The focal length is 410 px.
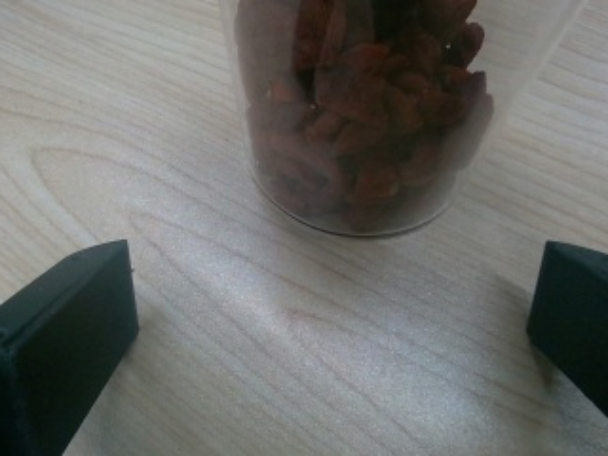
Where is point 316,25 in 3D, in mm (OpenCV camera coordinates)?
(1, -23, 46)

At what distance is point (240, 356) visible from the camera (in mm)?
77

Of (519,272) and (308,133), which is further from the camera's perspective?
(519,272)

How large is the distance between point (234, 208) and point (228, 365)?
0.034 m

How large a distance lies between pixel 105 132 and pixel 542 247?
106mm

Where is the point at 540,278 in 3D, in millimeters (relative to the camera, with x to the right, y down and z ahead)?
(41, 9, 72)

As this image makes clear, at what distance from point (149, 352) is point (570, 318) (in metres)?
0.072

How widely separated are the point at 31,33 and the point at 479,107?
12.7cm

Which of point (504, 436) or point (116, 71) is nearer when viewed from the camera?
point (504, 436)

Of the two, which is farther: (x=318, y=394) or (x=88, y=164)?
(x=88, y=164)

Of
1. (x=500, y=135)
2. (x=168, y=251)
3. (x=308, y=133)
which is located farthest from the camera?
(x=500, y=135)

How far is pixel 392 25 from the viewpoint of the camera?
4.4 centimetres

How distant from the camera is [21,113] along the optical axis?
0.103 meters

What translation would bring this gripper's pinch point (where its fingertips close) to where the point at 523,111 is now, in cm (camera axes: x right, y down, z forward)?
(5.3, -3.8, 0.0)

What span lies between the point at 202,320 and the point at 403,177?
46 millimetres

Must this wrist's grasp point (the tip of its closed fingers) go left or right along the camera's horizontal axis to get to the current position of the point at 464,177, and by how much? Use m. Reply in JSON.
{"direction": "right", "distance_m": 0.028}

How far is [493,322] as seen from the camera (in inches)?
3.24

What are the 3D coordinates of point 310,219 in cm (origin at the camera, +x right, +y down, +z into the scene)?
(0.1, -0.2, 8.7)

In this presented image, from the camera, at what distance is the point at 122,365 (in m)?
0.075

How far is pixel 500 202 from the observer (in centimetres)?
9.7

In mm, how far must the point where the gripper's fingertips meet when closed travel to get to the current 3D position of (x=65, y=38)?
98

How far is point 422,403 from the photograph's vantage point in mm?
74

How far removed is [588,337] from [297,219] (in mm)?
55

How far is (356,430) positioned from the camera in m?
0.072

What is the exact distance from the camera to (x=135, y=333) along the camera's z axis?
76 mm

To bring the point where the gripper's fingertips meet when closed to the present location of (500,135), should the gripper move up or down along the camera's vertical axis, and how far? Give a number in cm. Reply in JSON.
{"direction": "up", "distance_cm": 3.0}

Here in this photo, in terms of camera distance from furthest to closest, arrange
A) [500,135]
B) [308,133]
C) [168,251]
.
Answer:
[500,135]
[168,251]
[308,133]
